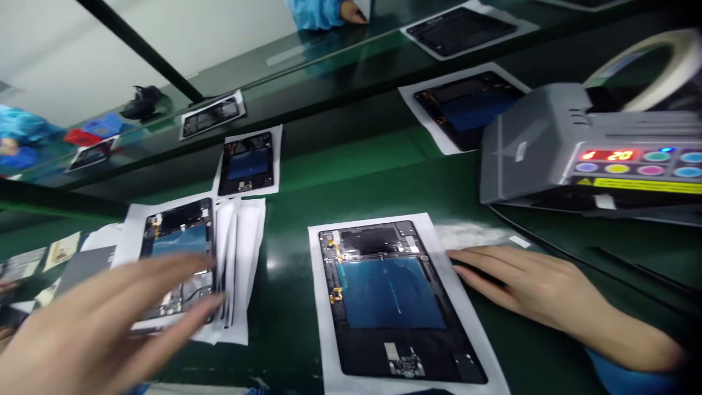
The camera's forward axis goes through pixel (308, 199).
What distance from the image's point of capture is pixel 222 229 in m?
0.319

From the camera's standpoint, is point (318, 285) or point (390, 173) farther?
point (390, 173)

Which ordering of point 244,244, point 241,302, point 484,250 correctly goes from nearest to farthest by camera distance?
point 484,250, point 241,302, point 244,244

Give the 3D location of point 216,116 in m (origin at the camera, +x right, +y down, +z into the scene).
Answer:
(-0.340, -0.410, 0.656)

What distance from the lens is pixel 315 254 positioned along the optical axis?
1.006 ft

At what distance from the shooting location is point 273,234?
0.355 m

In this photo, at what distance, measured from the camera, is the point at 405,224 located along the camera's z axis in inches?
11.27

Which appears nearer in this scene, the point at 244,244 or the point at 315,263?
the point at 315,263

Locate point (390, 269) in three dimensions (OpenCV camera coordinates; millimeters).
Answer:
(124, 138, 265)

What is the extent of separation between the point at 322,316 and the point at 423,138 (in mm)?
456

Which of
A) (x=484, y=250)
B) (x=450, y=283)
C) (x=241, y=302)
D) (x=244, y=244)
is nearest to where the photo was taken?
(x=484, y=250)

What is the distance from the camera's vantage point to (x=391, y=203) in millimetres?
311

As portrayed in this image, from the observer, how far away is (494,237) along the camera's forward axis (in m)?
0.252

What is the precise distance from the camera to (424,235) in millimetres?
271

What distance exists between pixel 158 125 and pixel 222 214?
1.047m

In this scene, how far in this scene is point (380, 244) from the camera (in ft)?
0.927

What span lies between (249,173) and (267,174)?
5.8cm

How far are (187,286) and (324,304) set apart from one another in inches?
8.48

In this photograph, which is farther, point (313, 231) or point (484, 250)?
point (313, 231)

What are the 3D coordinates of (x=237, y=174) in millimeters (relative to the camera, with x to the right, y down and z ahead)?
(-190, -90, 472)

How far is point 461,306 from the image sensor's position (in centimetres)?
22.3

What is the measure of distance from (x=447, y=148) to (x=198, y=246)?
508mm

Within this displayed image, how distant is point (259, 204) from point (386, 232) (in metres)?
0.254
